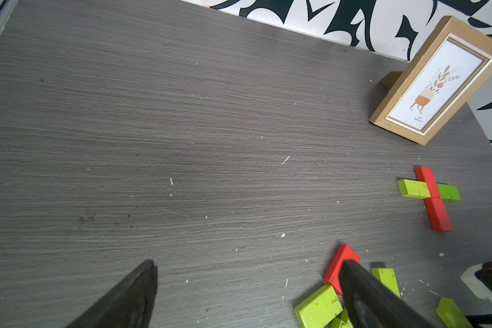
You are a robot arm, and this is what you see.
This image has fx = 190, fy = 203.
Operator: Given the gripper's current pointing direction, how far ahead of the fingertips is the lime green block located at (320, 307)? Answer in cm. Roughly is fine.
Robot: 8 cm in the pointing direction.
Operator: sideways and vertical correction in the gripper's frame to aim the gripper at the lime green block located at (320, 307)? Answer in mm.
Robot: Move 97 mm to the right and 177 mm down.
